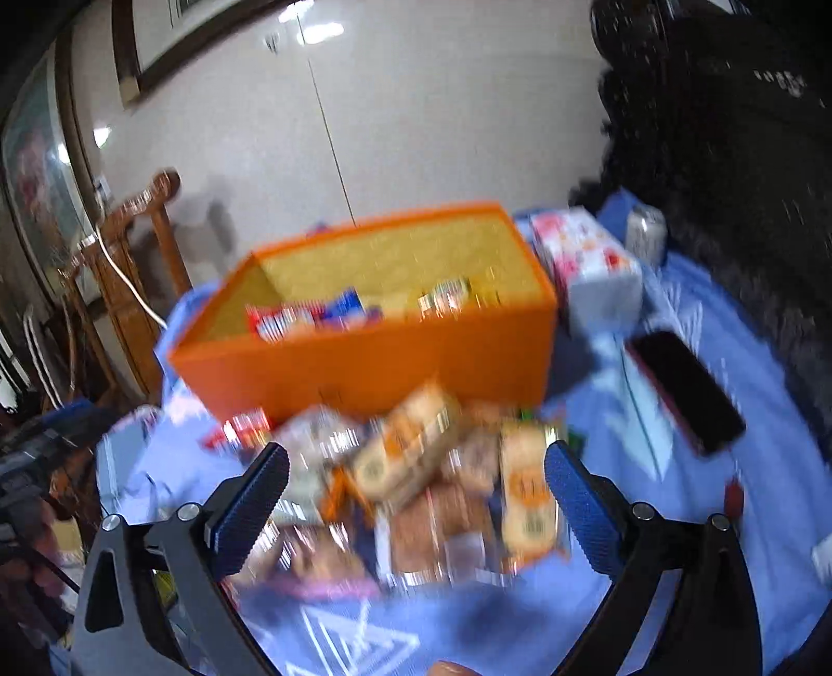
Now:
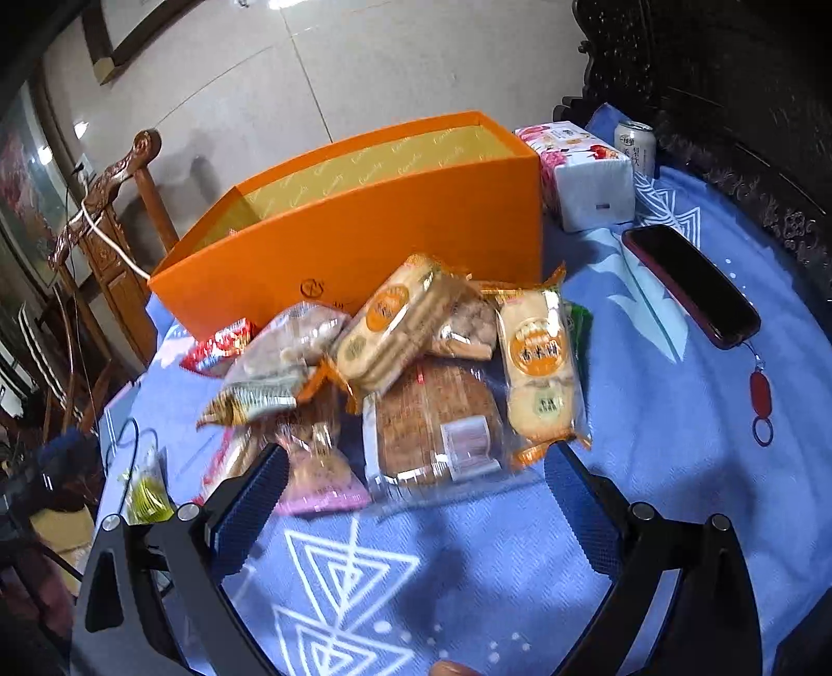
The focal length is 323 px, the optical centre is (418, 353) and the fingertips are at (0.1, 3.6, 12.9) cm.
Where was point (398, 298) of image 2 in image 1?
[414, 431]
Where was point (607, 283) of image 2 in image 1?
[604, 402]
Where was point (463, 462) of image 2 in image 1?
[460, 569]
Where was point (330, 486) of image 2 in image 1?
[345, 578]
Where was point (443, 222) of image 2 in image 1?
[459, 355]
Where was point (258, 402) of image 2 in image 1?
[284, 508]
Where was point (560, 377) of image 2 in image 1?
[548, 506]
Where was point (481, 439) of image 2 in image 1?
[477, 550]
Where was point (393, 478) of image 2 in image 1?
[400, 576]
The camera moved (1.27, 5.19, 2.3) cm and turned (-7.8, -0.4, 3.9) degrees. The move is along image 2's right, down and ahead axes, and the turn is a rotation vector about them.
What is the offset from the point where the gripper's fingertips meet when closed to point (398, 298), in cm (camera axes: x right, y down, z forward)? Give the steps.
Same point in image 1: (414, 431)
Lens distortion: small
With the camera's turn undone = (414, 431) rotated by (7.8, 0.4, -3.9) degrees = (420, 386)
Shift in y = 386 − 298 = 88 px
Pixels from centre = 386 − 353 = 33 px
Depth = (focal length × move down − pixels from centre × move ahead) / shift = (323 × 5.19 − 33 × 2.3) / 88 = (1676.37 − 75.9) / 88 = 1600.47 / 88 = 18.2 cm
Right of the camera = (x − centre x) × depth / focal length = (398 − 418) × 18.2 / 323 = -1.1 cm
Down from the camera = (y − centre y) × depth / focal length = (298 − 353) × 18.2 / 323 = -3.1 cm
From the fingertips = (right, down, depth) − fingertips = (-1.1, -3.1, 18.2) − (0.1, 3.6, 12.9) = (-1.2, -6.7, 5.3) cm
If I closed now, would that point be between the fingertips? no
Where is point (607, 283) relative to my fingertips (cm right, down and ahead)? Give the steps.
Same point in image 1: (604, 402)
Lens distortion: too large to triangulate
Depth by eye ≈ 21.8 cm
Right of the camera ≈ 14.9 cm
Down from the camera ≈ -5.5 cm
From the fingertips = (right, down, depth) − fingertips = (14.9, -5.5, 21.8) − (0.1, 3.6, 12.9) = (14.8, -9.1, 8.9) cm
If I closed now, would that point be between the fingertips? no
